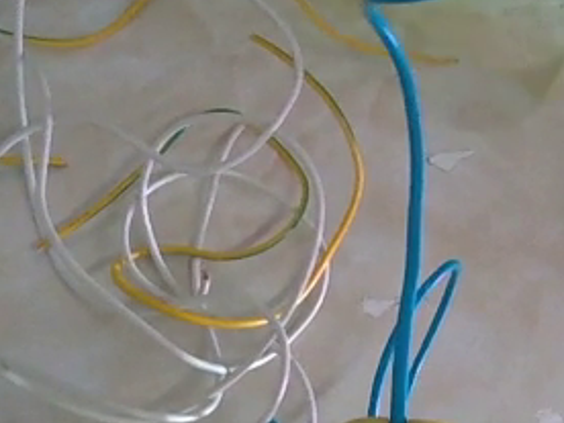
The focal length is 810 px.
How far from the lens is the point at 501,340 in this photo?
211 millimetres

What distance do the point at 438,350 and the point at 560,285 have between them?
4.6 centimetres

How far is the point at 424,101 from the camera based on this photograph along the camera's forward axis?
23.8cm

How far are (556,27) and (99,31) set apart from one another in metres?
0.152

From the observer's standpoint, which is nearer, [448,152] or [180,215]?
[180,215]

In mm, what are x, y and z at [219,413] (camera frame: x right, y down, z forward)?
(-13, 45, 185)

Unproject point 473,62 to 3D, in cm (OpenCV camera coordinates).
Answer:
(6.1, -4.8, 25.0)

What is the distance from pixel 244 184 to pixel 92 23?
6.0 cm

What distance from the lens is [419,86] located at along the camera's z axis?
0.788 feet

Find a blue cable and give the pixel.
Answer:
[415, 186]

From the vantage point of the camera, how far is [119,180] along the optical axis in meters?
0.203

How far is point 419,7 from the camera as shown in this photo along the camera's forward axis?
0.254 meters

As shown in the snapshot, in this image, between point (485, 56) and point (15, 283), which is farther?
point (485, 56)

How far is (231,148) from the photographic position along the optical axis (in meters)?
0.215

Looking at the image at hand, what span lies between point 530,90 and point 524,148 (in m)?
0.023

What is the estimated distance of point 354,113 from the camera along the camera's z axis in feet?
0.753

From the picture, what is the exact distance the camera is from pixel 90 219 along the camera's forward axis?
0.645 feet

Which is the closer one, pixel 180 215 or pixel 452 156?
pixel 180 215
